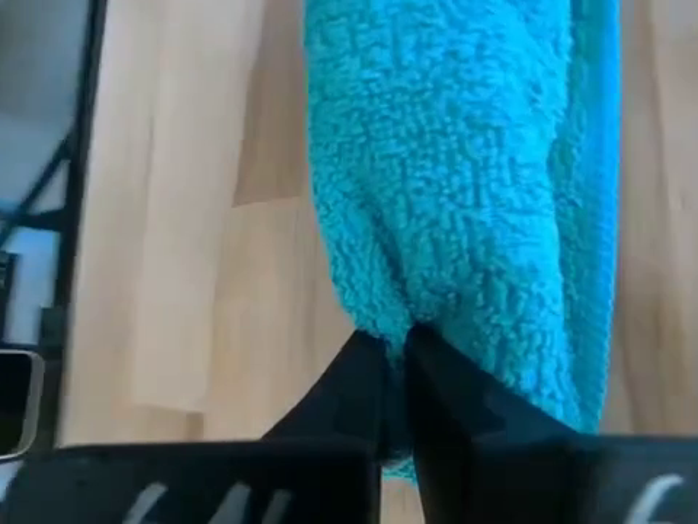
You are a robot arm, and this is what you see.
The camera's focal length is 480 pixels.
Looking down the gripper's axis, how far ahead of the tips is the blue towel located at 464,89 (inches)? Approx. 0.6in.
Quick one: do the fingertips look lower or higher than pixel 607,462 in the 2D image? Higher.
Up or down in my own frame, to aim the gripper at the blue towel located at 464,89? Up.
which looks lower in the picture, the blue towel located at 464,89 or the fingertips The fingertips.
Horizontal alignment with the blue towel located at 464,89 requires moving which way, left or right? Right.
